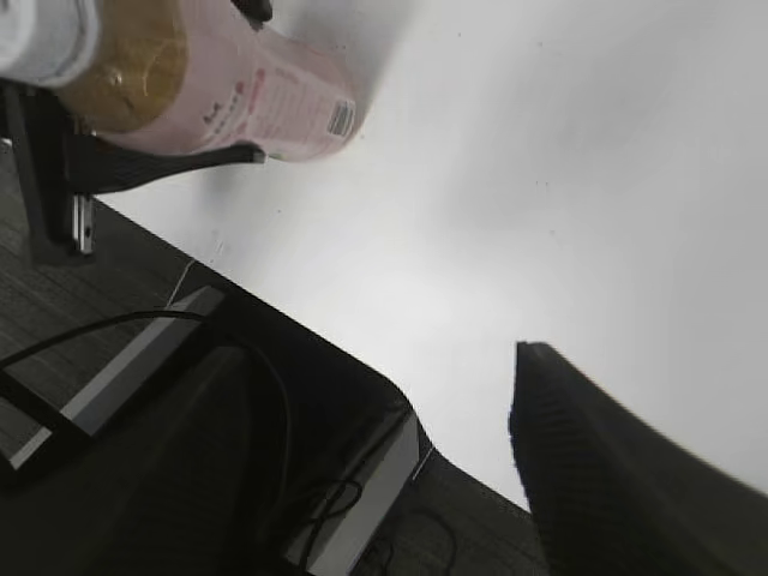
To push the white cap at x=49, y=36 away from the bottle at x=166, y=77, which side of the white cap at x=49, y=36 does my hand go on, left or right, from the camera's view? right
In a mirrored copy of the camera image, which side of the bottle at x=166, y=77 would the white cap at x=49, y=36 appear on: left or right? right
